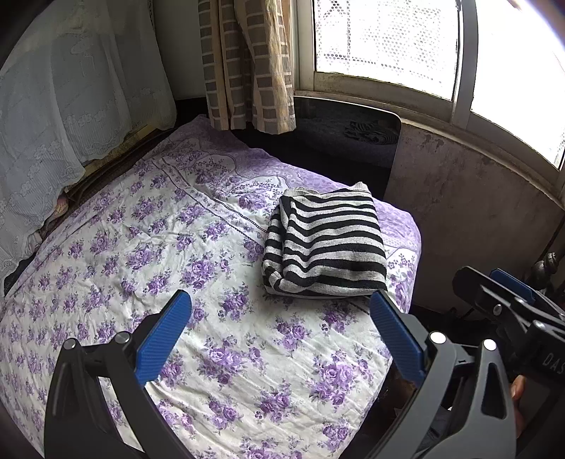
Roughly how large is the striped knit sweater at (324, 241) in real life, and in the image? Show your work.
Actual span ≈ 19.2 cm
Opposite edges: (264, 247), (381, 237)
Apparent span = sqrt((381 - 264)^2 + (247 - 237)^2) = 117 px
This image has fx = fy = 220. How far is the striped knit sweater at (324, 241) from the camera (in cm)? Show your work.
Depth = focal length * actual span / apparent span = 220 * 19.2 / 117 = 36.1 cm
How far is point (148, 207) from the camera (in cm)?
49.7
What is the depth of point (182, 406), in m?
0.206
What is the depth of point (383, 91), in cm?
52.1
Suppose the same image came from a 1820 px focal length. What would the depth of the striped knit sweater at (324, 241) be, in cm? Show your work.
Depth = focal length * actual span / apparent span = 1820 * 19.2 / 117 = 298.7 cm
